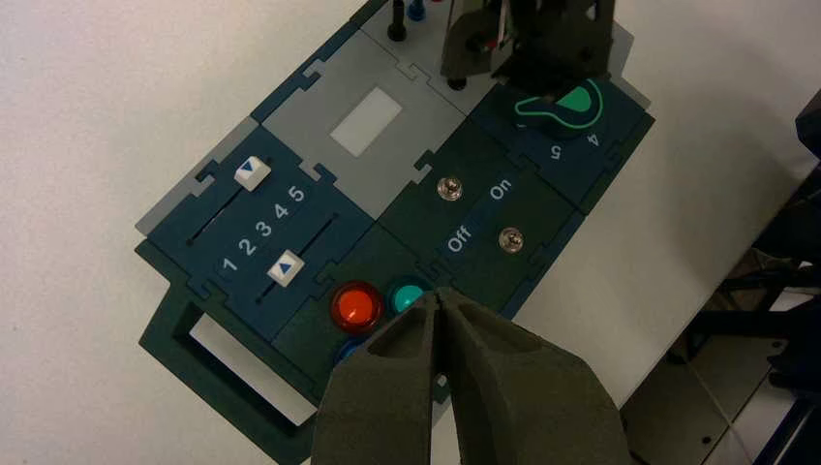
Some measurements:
> For this image, determine the depth of the red round button.
About 254 mm
> Do you know how wide the red round button is?
About 30 mm
> How far off is the metal toggle switches from whoever took this picture?
About 284 mm
> Find the real distance, not the image one, between the red round button seen at (354, 306) and the metal toggle switches seen at (450, 189).
About 101 mm
